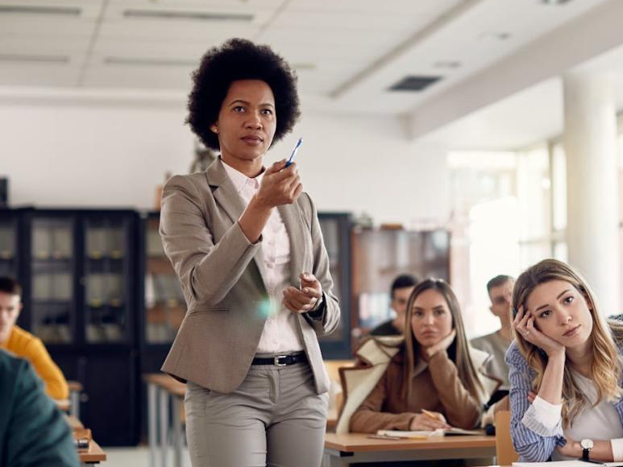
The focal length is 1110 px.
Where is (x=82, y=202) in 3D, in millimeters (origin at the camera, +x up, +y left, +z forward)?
(295, 2182, 10716)

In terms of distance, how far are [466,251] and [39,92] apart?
15.3ft

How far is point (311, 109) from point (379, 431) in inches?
295

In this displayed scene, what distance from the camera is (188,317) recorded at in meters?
2.55

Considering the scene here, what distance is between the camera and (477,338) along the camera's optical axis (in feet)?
16.7

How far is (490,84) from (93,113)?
3880 millimetres

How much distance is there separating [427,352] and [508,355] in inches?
40.1

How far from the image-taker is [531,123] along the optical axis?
34.3ft

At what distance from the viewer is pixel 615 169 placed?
8.26 metres

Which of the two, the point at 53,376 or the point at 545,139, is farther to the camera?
the point at 545,139

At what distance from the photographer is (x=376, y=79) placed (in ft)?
32.3

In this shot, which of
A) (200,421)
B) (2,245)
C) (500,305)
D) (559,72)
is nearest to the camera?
(200,421)

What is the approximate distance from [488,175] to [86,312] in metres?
4.60

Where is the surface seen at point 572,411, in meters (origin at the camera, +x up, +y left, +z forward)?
(-0.48, -0.70, 2.94)

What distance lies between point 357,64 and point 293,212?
23.3ft

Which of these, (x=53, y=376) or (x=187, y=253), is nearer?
(x=187, y=253)

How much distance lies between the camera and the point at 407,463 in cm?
393

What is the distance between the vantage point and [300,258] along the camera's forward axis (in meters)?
2.64

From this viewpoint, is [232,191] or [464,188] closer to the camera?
[232,191]

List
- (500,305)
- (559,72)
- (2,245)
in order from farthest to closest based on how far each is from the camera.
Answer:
(2,245) > (559,72) > (500,305)

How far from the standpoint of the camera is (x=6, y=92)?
10.6 m

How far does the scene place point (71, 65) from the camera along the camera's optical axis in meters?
9.59

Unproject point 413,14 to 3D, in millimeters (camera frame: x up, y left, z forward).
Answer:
(1576, -729, 7936)
